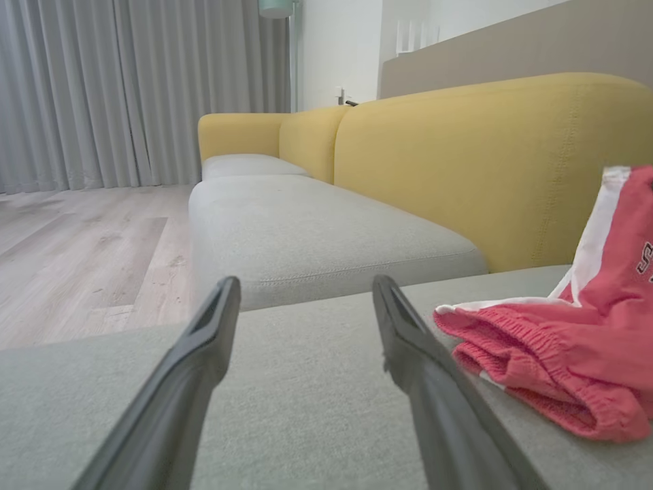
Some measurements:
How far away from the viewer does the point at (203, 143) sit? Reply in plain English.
The point at (203, 143) sits about 2.65 meters away.

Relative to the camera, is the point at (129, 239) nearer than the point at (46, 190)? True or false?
True.

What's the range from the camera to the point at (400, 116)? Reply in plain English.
The camera is 1.09 meters from the point at (400, 116).

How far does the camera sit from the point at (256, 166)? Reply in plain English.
1.94 meters or so.

